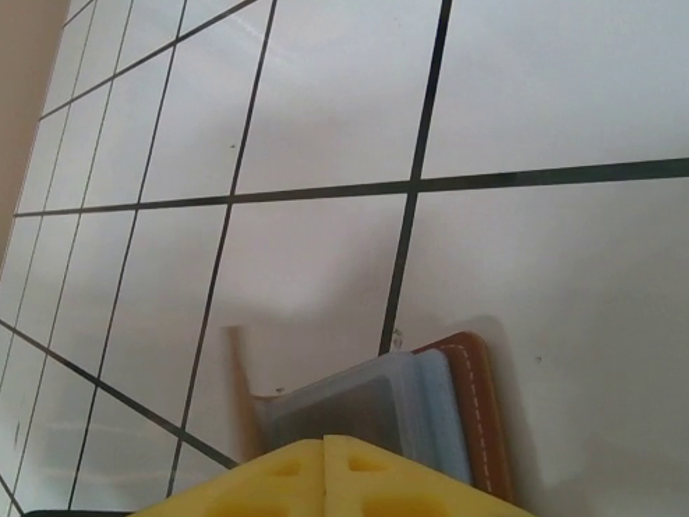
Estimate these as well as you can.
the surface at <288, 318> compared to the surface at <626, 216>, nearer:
The surface at <626, 216>
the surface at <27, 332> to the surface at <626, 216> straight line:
43 centimeters
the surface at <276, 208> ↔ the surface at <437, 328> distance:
9 centimeters
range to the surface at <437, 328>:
14 centimeters
